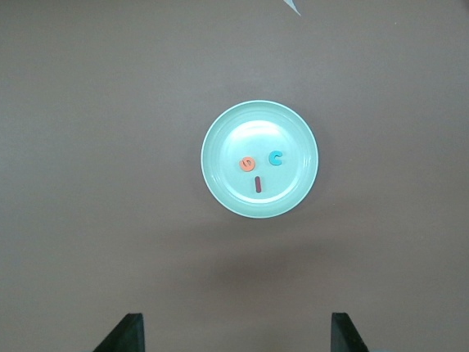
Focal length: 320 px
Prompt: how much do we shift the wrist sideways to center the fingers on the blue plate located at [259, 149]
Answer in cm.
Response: 1.0 centimetres to the right

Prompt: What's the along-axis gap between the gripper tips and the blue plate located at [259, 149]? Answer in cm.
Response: 39.7 centimetres

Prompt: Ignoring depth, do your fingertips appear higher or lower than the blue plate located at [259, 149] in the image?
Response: lower

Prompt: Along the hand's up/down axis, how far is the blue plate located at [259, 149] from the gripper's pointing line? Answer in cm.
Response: 11.5 centimetres up

